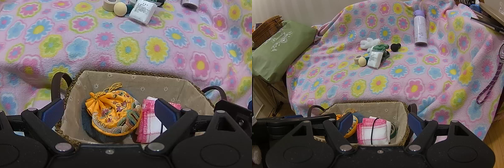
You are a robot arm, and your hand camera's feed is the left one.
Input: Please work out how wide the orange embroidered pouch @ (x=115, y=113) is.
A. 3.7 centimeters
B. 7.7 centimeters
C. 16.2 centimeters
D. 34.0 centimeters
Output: B
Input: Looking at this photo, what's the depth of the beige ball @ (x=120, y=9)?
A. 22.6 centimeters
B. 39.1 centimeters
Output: B
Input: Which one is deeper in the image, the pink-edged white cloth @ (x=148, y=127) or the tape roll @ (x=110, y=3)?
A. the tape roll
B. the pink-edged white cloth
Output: A
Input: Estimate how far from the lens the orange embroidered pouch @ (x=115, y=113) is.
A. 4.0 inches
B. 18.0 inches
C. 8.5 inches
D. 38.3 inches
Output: C
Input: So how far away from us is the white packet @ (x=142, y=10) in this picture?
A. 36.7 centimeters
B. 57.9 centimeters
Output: A
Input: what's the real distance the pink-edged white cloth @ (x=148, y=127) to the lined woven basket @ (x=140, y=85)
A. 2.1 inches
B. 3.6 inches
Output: B
